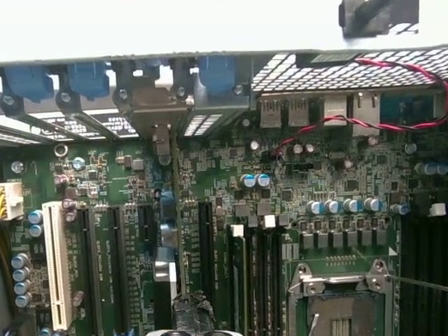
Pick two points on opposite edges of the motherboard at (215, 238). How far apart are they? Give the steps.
Physical span ≈ 27.4 cm
Edge pixels: (11, 231), (400, 246)
Span in the image = sqrt((400 - 11)^2 + (246 - 231)^2) = 389 px
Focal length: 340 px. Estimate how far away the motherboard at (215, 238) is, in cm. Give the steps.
Depth = focal length * physical span / span in the image = 340 * 27.4 / 389 = 23.9 cm
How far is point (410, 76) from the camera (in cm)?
17.1
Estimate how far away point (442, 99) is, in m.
0.206
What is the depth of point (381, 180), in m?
0.234
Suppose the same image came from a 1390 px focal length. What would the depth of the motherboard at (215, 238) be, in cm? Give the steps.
Depth = focal length * physical span / span in the image = 1390 * 27.4 / 389 = 97.9 cm
